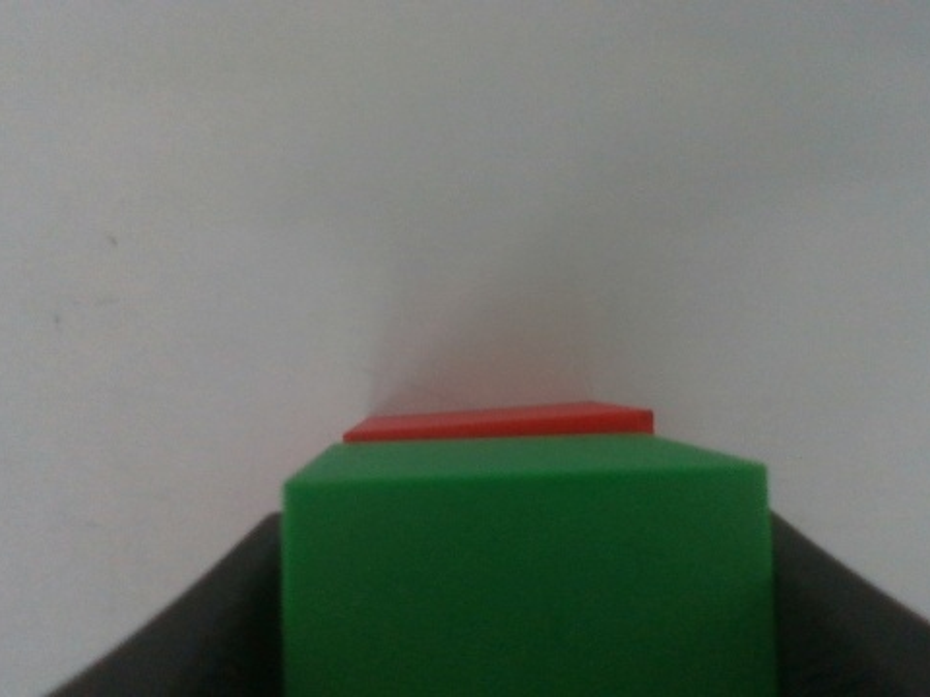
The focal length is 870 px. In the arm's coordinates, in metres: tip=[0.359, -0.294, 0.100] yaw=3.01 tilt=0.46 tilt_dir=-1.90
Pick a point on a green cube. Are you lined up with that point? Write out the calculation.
Green cube: at (527, 579)
Going straight down, the gripper lands at: (529, 563)
Error right in the picture ≈ -0.003 m
Error up in the picture ≈ 0.003 m
Picture right, in the arm's axes = (cos(yaw), sin(yaw)) = (cos(3.01), sin(3.01)) = (-0.991, 0.131)
Picture up, in the arm's axes = (-sin(yaw), cos(yaw)) = (-0.131, -0.991)
Move = error right × picture right + error up × picture up = -0.003 × (-0.991, 0.131) + 0.003 × (-0.131, -0.991) = (0.003, -0.003) m
Goal = tip + move = (0.359, -0.294) + (0.003, -0.003) = (0.362, -0.297) m
Distance to move = √(0.003² + (-0.003)²) = 0.004 m
Lined up (within 0.02 m)? 0.004 < 0.02, so yes
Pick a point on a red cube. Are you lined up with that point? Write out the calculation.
Red cube: at (502, 421)
Going straight down, the gripper lands at: (529, 563)
Error right in the picture ≈ 0.003 m
Error up in the picture ≈ 0.019 m
Picture right, in the arm's axes = (cos(yaw), sin(yaw)) = (cos(3.01), sin(3.01)) = (-0.991, 0.131)
Picture up, in the arm's axes = (-sin(yaw), cos(yaw)) = (-0.131, -0.991)
Move = error right × picture right + error up × picture up = 0.003 × (-0.991, 0.131) + 0.019 × (-0.131, -0.991) = (-0.005, -0.018) m
Goal = tip + move = (0.359, -0.294) + (-0.005, -0.018) = (0.354, -0.312) m
Distance to move = √((-0.005)² + (-0.018)²) = 0.019 m
Lined up (within 0.02 m)? 0.019 < 0.02, so yes
